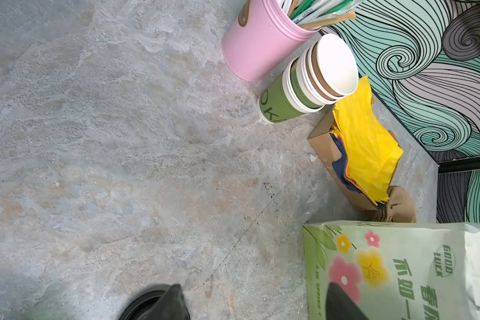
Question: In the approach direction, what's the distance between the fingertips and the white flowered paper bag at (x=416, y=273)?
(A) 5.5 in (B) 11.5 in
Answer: A

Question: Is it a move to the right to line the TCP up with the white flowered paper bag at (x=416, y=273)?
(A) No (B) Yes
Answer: B

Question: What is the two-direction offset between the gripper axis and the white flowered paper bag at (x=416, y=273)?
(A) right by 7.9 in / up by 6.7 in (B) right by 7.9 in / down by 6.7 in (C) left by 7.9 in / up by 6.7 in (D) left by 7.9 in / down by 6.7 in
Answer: B

